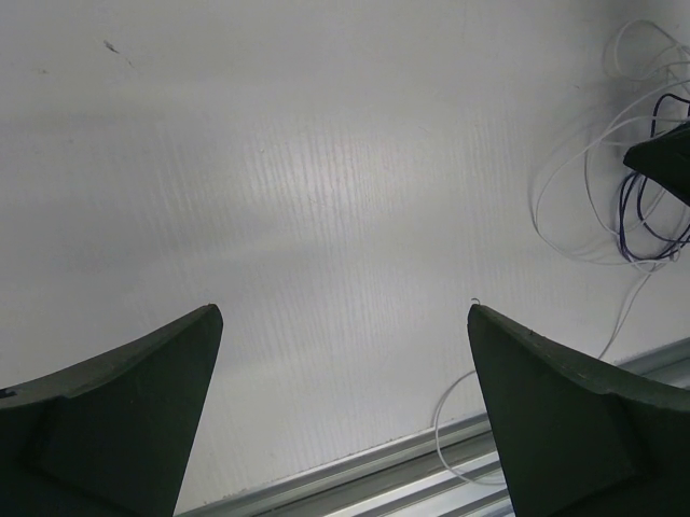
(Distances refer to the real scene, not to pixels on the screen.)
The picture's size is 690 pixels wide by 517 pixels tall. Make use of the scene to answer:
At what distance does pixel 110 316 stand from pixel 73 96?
114mm

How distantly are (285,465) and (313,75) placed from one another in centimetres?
24.5

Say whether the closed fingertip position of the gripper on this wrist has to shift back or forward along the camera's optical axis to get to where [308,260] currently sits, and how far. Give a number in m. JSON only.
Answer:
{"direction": "forward", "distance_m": 0.108}

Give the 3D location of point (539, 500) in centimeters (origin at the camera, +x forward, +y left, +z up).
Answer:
(9.6, -4.4, -5.4)

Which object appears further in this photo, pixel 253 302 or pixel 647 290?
pixel 647 290

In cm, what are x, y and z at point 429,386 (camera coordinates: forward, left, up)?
(30.2, -5.9, -8.7)

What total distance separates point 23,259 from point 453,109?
25.8 centimetres

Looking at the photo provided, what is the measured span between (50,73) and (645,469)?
0.869ft

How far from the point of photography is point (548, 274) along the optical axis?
31.5 cm

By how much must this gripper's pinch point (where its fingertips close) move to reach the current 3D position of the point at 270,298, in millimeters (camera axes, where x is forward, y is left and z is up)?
(106, 45, -3)

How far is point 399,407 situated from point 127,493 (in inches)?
9.12

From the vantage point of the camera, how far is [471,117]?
0.273 m

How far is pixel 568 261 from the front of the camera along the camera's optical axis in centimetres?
31.9

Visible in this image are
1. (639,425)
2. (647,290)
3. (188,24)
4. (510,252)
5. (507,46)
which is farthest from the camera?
(647,290)

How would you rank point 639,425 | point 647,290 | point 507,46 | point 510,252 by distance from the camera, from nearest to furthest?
point 639,425 < point 507,46 < point 510,252 < point 647,290

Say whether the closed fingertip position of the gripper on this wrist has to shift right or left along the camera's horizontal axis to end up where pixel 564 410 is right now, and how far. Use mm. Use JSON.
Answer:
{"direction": "right", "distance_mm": 45}

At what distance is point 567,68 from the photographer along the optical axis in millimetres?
287

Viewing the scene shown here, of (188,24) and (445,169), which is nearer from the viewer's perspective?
(188,24)

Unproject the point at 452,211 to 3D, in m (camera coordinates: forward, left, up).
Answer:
(0.281, -0.069, 0.036)

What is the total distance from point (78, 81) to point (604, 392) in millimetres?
249

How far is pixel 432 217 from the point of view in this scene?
0.910 ft

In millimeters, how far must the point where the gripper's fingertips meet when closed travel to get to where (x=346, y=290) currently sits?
120

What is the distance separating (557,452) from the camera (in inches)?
3.42

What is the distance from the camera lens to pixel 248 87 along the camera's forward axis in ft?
0.753

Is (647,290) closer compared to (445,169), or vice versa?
(445,169)

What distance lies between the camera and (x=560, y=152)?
0.978 feet

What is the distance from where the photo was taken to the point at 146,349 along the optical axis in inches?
3.96
